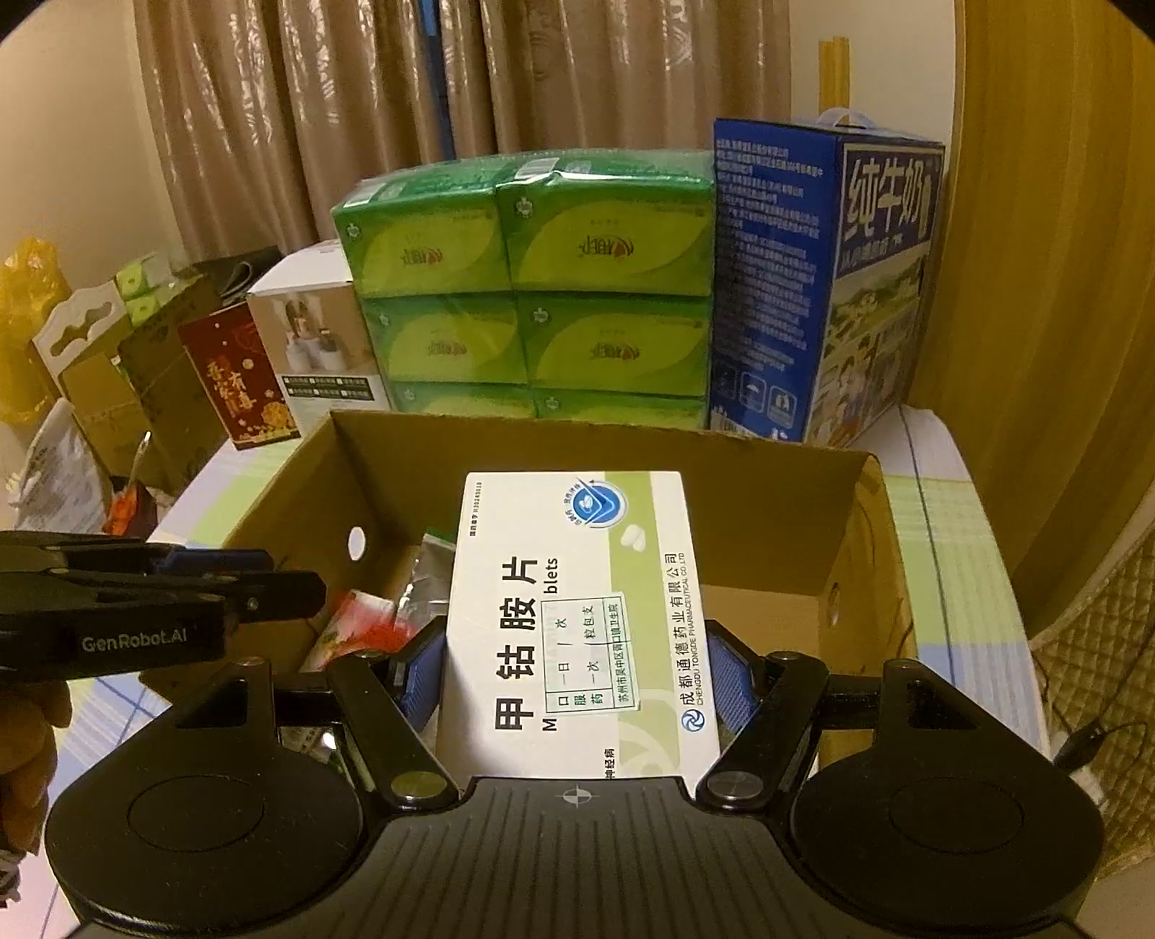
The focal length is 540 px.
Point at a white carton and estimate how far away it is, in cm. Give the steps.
Position in the image: (579, 663)
Edge pixels: (447, 625), (704, 633)
Span in pixels = √((704 − 447)² + (633 − 625)²) = 257 px
True span ≈ 5.7 cm
Depth = focal length × true span ÷ span in pixels = 540 × 5.7 ÷ 257 = 12.0 cm
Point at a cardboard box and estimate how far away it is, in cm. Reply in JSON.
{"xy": [824, 217], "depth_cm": 26.9}
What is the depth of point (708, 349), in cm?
36.6
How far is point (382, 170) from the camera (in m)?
1.156
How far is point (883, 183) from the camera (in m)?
0.280
